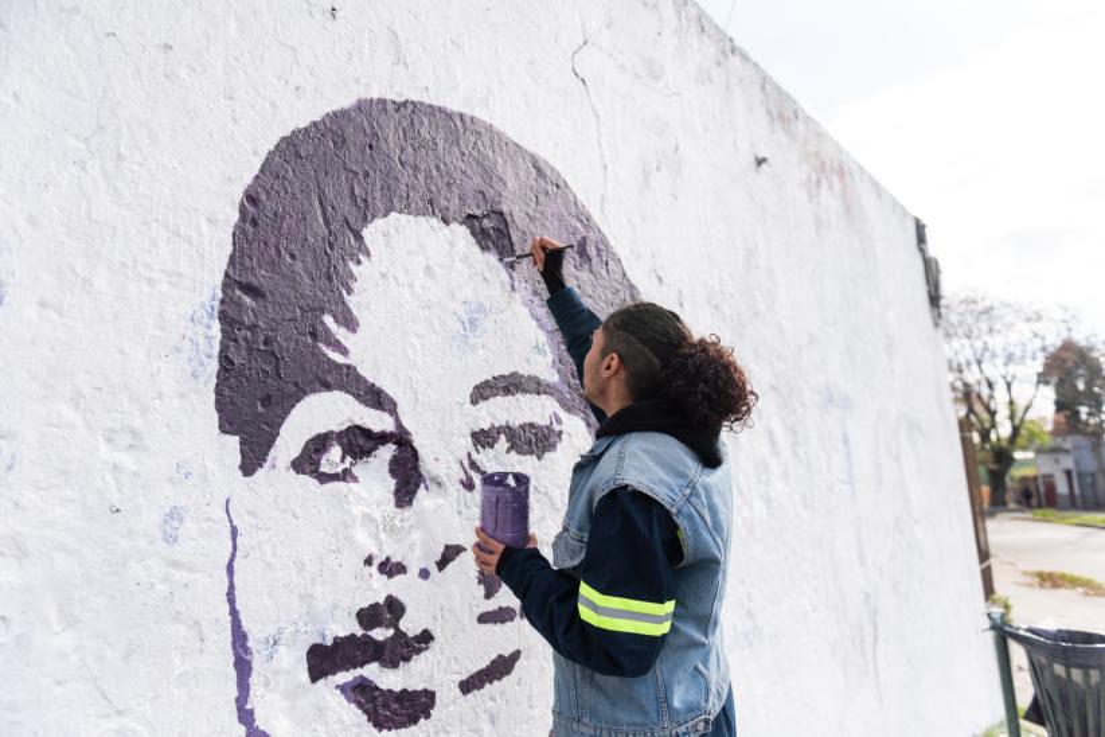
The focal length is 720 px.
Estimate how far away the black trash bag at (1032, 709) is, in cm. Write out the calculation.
Edges: (1034, 692), (1034, 724)
Real size: about 13.2 cm
Size in the image = 724 - 692 = 32 px
Distance from the camera = focal length * real size / size in the image = 720 * 13.2 / 32 = 297.0 cm
